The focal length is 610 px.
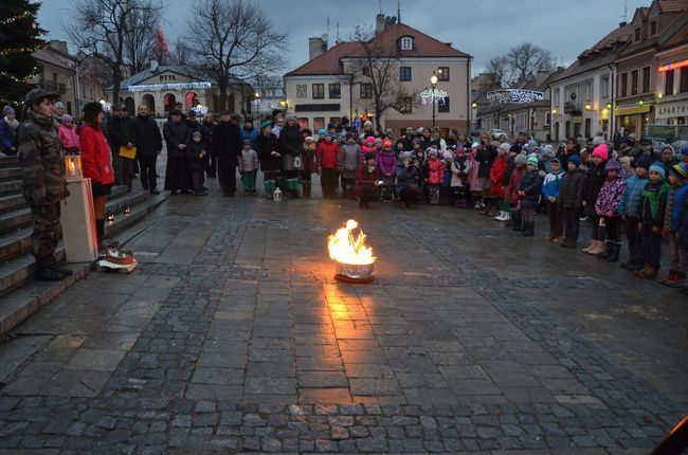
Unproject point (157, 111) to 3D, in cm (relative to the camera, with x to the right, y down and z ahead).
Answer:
(-2175, -1349, 7044)

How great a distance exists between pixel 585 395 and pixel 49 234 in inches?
218

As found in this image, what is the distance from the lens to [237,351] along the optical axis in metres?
5.33

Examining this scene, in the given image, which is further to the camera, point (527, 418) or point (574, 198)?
point (574, 198)

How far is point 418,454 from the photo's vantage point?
151 inches

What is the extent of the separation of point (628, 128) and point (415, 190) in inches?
1527

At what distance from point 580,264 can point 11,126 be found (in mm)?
11917

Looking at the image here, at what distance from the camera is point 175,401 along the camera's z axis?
4336 mm

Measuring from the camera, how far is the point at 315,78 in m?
60.8

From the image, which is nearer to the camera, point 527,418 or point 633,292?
point 527,418

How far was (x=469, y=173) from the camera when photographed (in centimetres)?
1525

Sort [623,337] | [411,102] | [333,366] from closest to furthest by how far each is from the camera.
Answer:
[333,366]
[623,337]
[411,102]

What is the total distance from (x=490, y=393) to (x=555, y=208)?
299 inches

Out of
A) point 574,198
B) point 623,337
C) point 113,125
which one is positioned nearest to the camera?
point 623,337

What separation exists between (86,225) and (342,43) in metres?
58.0

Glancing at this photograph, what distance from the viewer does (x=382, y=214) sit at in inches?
551

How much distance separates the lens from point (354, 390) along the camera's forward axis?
4.68m

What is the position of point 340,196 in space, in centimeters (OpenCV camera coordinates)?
(-10, -84, 1631)

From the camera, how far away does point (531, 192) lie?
11.9 meters

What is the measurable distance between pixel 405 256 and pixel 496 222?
4527 millimetres

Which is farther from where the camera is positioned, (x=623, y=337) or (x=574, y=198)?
(x=574, y=198)

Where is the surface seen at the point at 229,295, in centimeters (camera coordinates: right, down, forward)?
(-132, 78, 695)

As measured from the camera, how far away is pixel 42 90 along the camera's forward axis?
652 centimetres
